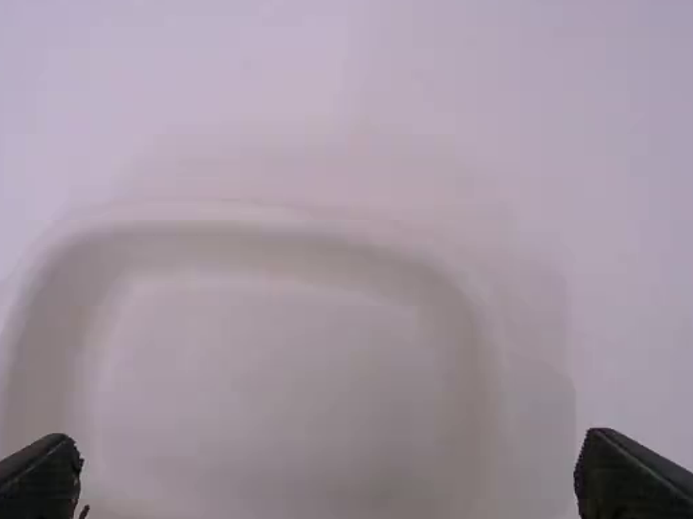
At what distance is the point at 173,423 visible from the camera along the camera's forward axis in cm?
21.9

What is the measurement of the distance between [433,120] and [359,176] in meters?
0.046

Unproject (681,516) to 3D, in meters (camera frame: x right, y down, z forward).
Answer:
(0.044, 0.034, 0.069)

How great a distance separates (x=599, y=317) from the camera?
0.231m

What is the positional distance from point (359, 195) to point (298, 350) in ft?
0.253

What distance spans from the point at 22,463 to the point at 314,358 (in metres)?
0.152

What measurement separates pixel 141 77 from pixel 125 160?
0.151 feet

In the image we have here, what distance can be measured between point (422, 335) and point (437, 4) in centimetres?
17.1

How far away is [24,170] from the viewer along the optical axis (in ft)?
0.830

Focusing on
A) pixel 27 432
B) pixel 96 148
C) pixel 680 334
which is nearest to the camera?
pixel 27 432

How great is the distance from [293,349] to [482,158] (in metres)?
0.125

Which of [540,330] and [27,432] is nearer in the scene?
[27,432]

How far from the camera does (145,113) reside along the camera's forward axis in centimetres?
26.0

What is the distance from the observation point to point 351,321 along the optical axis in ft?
0.750

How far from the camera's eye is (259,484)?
21.3cm

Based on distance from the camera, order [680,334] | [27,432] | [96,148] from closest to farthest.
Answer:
[27,432] < [680,334] < [96,148]

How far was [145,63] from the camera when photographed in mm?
267

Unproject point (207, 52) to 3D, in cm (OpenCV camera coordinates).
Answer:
(-7.1, -10.6, 26.8)

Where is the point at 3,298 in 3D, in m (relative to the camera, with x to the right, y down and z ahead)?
(-0.132, 0.015, 0.196)

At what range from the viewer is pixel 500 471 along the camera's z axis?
182 mm

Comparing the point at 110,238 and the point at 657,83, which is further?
the point at 657,83

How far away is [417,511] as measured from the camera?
0.207 metres

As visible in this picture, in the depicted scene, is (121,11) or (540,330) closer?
(540,330)
